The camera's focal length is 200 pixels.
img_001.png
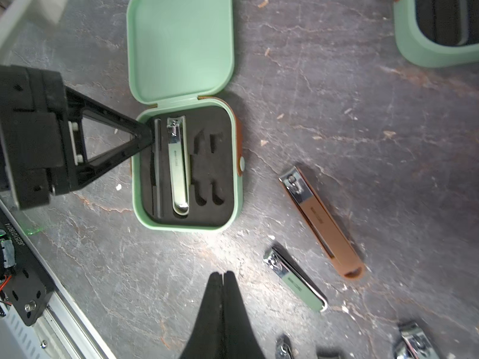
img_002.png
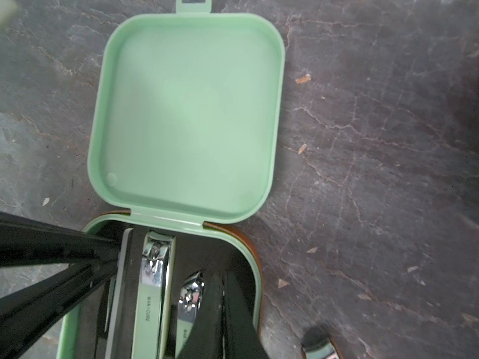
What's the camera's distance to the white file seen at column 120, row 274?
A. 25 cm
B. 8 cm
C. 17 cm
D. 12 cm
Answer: D
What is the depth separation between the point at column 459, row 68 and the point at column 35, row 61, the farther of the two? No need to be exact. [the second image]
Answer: 2 cm
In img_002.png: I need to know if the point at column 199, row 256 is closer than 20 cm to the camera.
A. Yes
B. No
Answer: A
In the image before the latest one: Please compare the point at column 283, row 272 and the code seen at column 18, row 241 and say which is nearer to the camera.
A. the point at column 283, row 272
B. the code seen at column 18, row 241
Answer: A
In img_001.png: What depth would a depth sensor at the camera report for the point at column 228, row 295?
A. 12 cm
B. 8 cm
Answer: B
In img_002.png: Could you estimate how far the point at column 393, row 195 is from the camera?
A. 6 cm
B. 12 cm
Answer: B
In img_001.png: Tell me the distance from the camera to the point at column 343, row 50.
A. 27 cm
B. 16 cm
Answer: B
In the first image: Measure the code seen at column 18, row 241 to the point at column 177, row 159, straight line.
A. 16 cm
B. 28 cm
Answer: B
